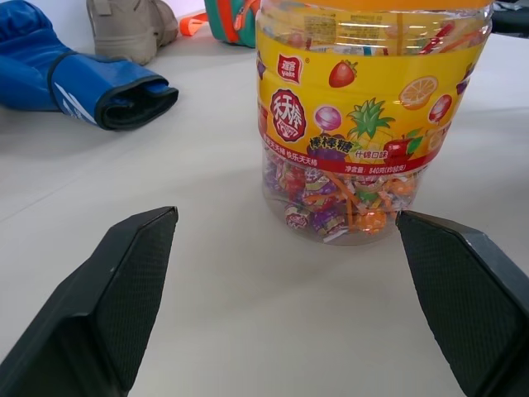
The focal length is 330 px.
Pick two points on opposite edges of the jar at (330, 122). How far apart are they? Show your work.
Physical size ≈ 10.4 cm
Edge pixels: (258, 122), (450, 122)
Size in the image = 450 - 258 = 192 px
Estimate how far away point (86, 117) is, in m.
0.34
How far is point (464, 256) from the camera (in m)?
0.07
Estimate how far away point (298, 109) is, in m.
0.16
